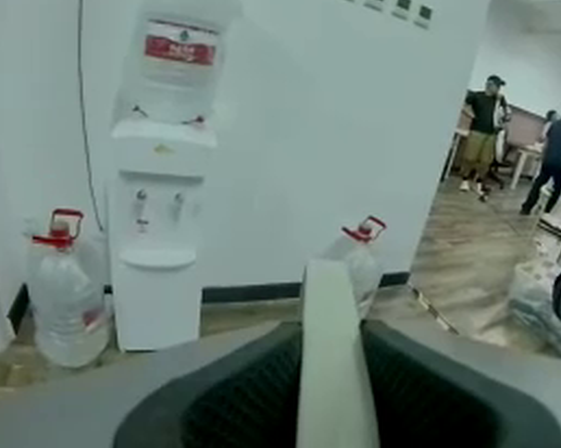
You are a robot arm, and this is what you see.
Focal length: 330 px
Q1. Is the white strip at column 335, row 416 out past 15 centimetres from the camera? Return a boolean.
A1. false

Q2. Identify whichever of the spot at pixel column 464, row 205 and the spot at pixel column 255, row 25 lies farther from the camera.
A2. the spot at pixel column 464, row 205

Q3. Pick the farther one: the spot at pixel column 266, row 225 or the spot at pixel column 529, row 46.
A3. the spot at pixel column 529, row 46

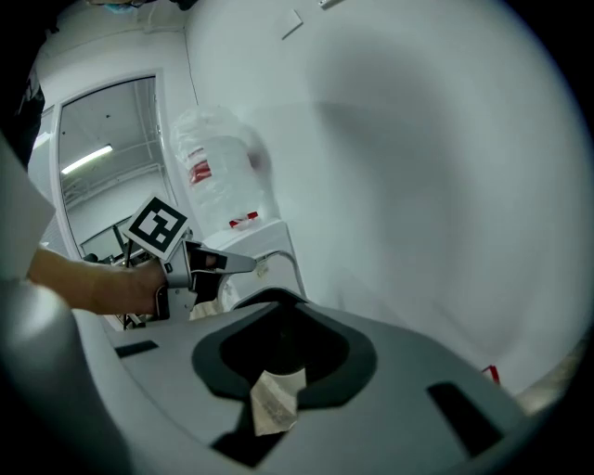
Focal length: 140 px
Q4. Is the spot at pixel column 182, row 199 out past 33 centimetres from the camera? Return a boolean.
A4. true

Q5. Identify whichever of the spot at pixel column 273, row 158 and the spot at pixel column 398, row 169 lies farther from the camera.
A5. the spot at pixel column 273, row 158

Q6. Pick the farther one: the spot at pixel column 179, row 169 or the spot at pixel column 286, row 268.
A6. the spot at pixel column 179, row 169

